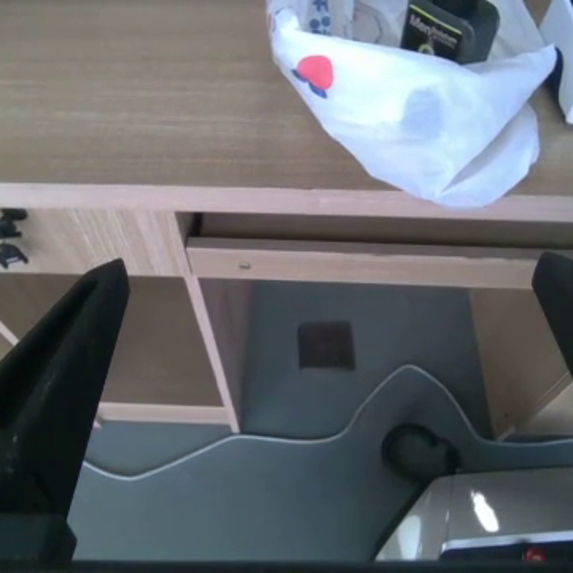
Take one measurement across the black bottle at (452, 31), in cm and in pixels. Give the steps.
True size ≈ 6.2 cm
Edges: (403, 31), (495, 31)
Apparent size = 495 - 403 = 92 px
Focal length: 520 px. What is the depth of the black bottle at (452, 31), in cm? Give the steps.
Depth = focal length · true size / apparent size = 520 · 6.2 / 92 = 35.0 cm
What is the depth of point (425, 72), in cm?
32.0
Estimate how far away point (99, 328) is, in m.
0.113
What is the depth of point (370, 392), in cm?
99.0
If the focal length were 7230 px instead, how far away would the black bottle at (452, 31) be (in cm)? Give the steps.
Depth = focal length · true size / apparent size = 7230 · 6.2 / 92 = 487.2 cm
